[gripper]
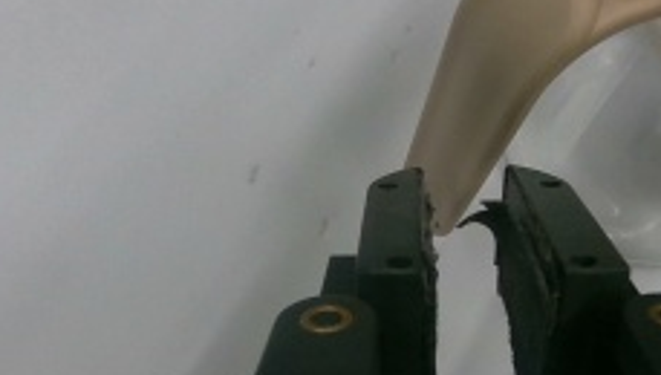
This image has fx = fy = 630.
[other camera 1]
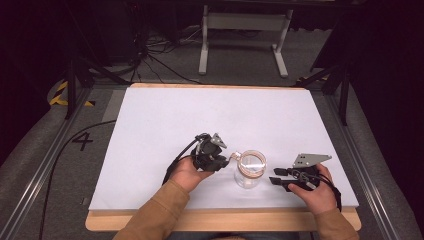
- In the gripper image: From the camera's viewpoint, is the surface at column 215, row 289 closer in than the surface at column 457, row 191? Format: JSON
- {"answer": false}
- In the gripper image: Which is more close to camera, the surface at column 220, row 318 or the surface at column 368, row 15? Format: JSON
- {"answer": "surface at column 220, row 318"}
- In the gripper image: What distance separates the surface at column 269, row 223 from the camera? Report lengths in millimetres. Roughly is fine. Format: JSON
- {"answer_mm": 157}
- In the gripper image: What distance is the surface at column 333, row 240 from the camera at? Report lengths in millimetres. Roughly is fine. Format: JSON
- {"answer_mm": 154}
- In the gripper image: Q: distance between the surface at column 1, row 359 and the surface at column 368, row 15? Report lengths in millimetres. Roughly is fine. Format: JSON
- {"answer_mm": 125}
